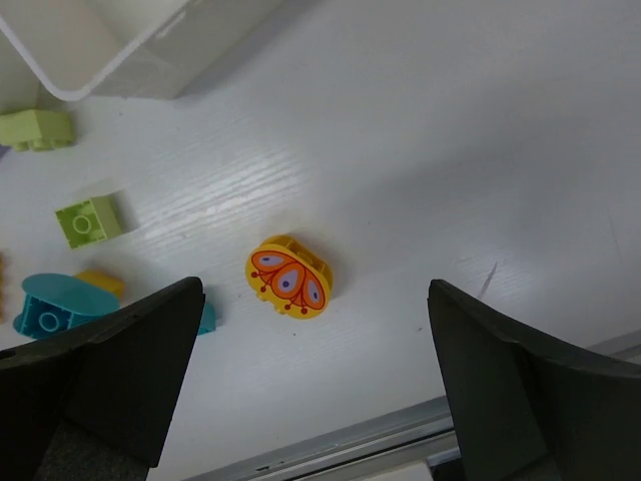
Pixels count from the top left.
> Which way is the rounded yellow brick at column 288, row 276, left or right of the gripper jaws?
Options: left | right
left
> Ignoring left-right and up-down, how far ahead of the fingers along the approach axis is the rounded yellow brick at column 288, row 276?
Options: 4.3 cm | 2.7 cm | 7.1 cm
7.1 cm
